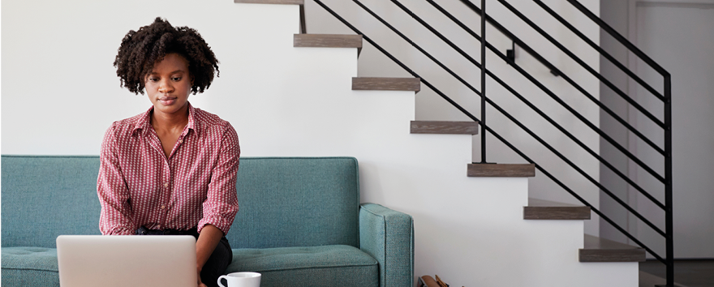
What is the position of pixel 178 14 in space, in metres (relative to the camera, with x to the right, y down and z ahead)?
(-0.85, -0.61, 2.44)

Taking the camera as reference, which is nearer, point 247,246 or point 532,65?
point 247,246

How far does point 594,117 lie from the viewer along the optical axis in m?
3.34

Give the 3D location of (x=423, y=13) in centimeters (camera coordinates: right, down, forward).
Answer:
(43, -84, 333)

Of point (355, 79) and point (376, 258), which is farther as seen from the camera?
point (355, 79)

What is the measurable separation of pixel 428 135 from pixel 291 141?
65 centimetres

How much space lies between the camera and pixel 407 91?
2.44 m

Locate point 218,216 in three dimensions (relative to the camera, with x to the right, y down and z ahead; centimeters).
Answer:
(-41, 22, 154)

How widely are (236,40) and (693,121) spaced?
3.44 metres

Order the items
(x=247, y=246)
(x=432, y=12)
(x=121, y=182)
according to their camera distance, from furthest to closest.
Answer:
1. (x=432, y=12)
2. (x=247, y=246)
3. (x=121, y=182)

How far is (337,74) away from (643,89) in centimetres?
266

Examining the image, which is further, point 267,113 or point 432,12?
point 432,12

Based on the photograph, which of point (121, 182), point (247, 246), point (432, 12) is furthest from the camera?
point (432, 12)

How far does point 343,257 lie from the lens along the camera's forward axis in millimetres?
1826

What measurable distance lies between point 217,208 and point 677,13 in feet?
12.7

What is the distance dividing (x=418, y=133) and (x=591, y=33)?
1.66 meters

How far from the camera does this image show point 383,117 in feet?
8.01

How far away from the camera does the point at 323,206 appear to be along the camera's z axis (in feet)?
7.36

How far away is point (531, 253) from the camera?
2.40 meters

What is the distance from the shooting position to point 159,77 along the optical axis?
1.62 metres

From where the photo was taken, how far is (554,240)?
2.40 m

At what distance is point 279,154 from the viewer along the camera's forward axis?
2.43 m

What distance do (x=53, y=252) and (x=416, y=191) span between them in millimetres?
1497
